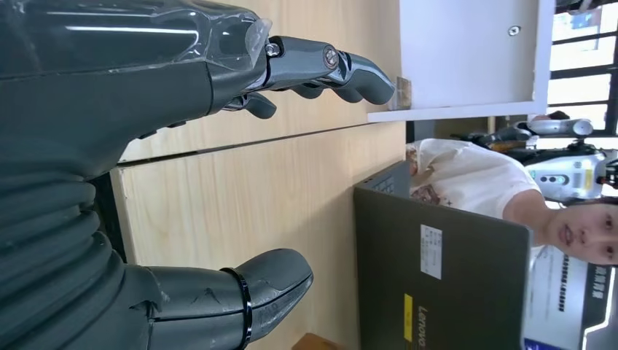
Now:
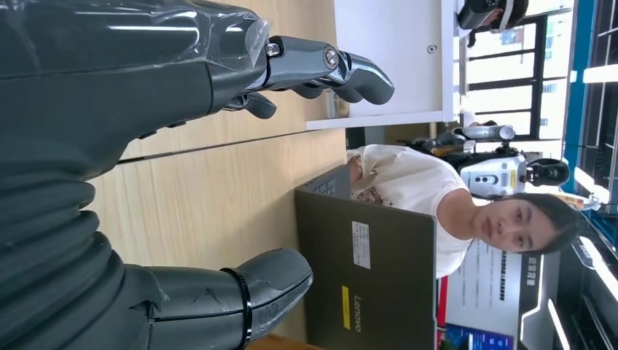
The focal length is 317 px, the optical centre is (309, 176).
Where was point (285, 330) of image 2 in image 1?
[339, 339]
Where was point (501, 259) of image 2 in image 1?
[562, 267]
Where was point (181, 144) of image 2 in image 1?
[244, 136]
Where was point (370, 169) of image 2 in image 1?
[426, 165]
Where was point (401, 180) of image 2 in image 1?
[462, 178]
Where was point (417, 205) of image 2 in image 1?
[479, 206]
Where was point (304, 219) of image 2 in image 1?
[363, 218]
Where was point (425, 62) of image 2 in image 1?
[506, 46]
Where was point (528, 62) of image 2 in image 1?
[606, 47]
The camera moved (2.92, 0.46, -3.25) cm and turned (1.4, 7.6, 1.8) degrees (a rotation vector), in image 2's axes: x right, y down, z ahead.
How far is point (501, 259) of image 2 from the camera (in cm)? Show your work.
In image 1: (562, 267)
Lens distortion: small
With the camera's turn undone = (562, 267) rotated by (-1.4, -7.6, -1.8) degrees = (503, 260)
Shift in x = 503 − 501 = 2 px, too small to triangulate
Depth ≈ 498.4 cm
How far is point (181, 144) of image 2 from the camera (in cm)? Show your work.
In image 1: (244, 136)
Lens distortion: small
With the camera's turn undone = (244, 136) rotated by (-1.4, -7.6, -1.8) degrees = (198, 145)
Shift in x = 198 − 181 = 17 px
Pixels from centre = 198 − 309 = -111 px
Depth = (focal length × move right − pixels from centre × move ahead) / shift = (317 × 2.92 − (-111) × (-3.25)) / 17 = (925.64 − 360.75) / 17 = 564.89 / 17 = 33.2 cm
